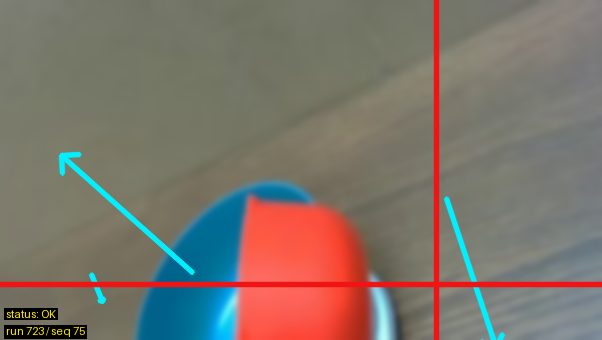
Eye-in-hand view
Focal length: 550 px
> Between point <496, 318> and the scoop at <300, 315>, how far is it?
~28.2 centimetres
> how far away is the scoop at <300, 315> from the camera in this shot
~10.4 centimetres
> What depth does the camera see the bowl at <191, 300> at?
~42.2 centimetres
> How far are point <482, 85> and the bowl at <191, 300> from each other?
~30.2 centimetres
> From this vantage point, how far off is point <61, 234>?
~83.6 centimetres
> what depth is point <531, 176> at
~40.1 centimetres
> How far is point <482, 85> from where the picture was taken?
~48.6 centimetres
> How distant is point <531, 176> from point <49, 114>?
~53.5 centimetres
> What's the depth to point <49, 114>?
~64.9 centimetres
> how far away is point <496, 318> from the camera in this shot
~35.1 centimetres
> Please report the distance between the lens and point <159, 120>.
~64.6 centimetres
